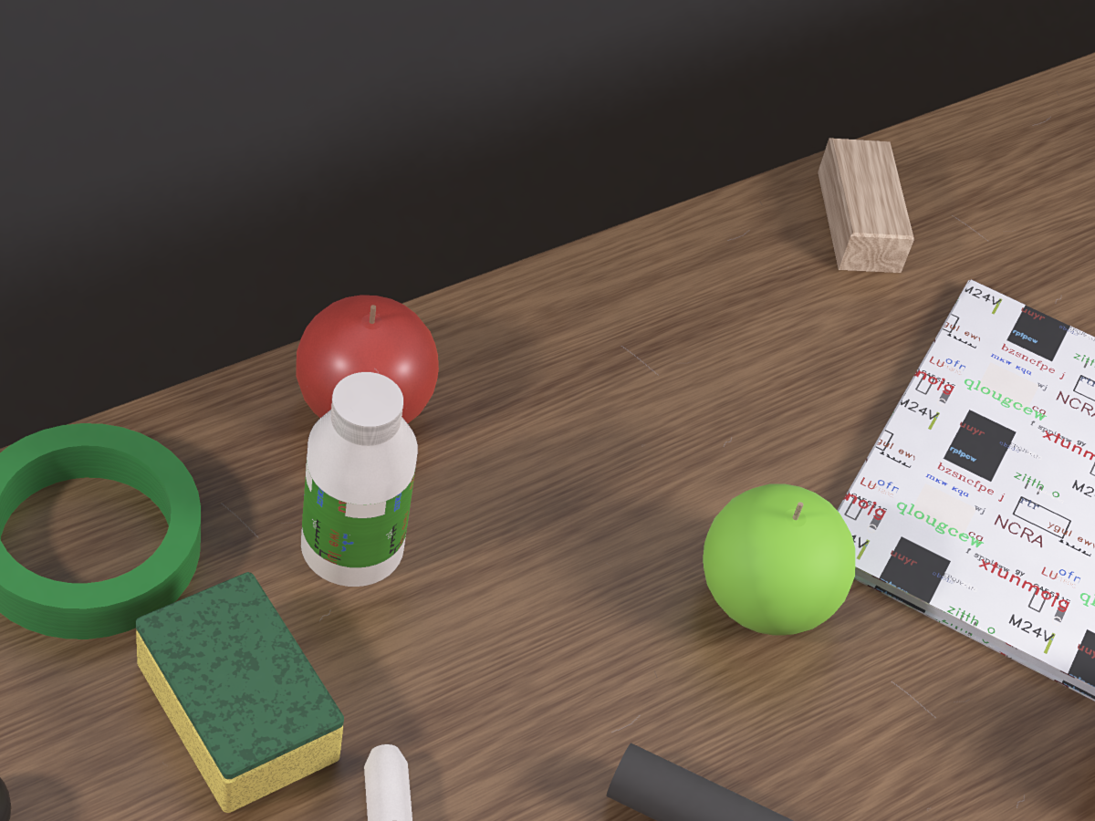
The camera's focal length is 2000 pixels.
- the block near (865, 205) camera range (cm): 108.0
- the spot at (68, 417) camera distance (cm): 139.4
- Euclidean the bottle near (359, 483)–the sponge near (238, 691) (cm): 10.1
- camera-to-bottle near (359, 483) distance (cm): 85.6
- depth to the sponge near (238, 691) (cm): 83.0
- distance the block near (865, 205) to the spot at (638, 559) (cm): 26.0
